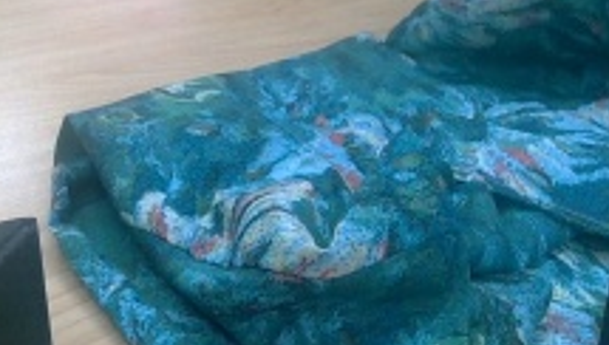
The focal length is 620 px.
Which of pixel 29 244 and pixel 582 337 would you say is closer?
pixel 29 244

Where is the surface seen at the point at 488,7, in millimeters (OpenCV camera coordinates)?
(90, -81, 313)

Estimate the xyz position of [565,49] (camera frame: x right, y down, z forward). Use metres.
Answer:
(0.128, -0.060, 0.315)

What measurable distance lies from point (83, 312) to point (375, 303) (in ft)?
0.265

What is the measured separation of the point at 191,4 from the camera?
0.410m

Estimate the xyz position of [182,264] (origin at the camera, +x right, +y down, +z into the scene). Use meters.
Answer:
(-0.035, 0.026, 0.172)

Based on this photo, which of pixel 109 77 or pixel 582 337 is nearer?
pixel 582 337

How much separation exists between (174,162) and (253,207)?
0.143ft

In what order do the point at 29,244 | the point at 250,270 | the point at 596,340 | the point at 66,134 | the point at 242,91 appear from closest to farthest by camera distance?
the point at 29,244, the point at 250,270, the point at 596,340, the point at 66,134, the point at 242,91

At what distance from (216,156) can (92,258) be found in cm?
5.5

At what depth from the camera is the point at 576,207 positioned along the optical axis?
0.226m

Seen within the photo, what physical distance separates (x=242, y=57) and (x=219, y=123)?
12.8cm

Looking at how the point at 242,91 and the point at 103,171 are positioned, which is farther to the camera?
the point at 242,91

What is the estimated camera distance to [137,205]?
0.189 meters

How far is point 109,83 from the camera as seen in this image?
11.61 inches

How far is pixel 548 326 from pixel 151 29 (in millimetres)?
273

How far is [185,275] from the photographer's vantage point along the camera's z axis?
0.554 ft

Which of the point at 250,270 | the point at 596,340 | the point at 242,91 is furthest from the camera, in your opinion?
the point at 242,91

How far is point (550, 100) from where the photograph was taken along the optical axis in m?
0.319

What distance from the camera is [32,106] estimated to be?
26.6 cm

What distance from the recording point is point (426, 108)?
29.2 cm

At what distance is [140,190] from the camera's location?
0.633ft

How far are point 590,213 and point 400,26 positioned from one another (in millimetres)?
167
